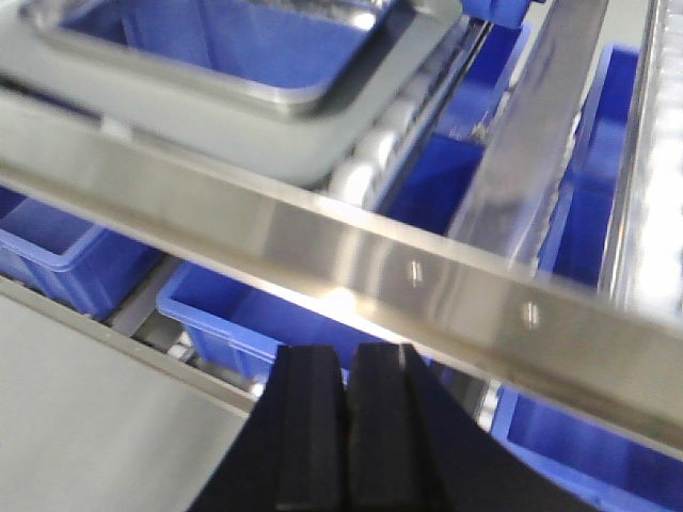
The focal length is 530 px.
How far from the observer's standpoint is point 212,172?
281 millimetres

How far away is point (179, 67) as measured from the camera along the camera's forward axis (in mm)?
333

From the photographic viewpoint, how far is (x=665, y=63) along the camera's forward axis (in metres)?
0.409

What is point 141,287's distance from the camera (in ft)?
3.066

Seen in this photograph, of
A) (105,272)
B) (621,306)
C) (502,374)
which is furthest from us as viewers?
(105,272)

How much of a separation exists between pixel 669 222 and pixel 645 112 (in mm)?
117

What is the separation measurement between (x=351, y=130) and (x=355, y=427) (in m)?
0.265

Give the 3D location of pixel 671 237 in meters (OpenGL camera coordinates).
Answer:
(0.179, 0.001, -0.286)

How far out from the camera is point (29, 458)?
2.917 ft

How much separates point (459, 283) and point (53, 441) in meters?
0.901

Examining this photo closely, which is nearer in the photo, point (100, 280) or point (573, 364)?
point (573, 364)

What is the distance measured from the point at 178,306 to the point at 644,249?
0.605 m

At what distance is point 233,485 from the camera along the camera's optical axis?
0.072 m

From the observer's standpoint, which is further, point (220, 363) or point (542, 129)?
point (220, 363)

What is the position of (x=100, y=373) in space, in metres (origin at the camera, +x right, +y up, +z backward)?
(-0.413, -0.234, -0.915)

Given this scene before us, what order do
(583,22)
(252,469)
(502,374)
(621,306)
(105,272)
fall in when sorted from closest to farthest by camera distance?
(252,469), (621,306), (502,374), (583,22), (105,272)

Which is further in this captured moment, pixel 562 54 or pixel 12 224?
pixel 12 224

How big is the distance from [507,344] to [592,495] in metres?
0.405

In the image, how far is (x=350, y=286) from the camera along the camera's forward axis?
302 mm

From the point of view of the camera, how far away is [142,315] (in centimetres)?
91.3

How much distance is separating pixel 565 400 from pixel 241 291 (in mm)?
632

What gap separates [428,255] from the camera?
0.252 metres

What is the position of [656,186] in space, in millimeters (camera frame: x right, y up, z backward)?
(191, 32, -321)
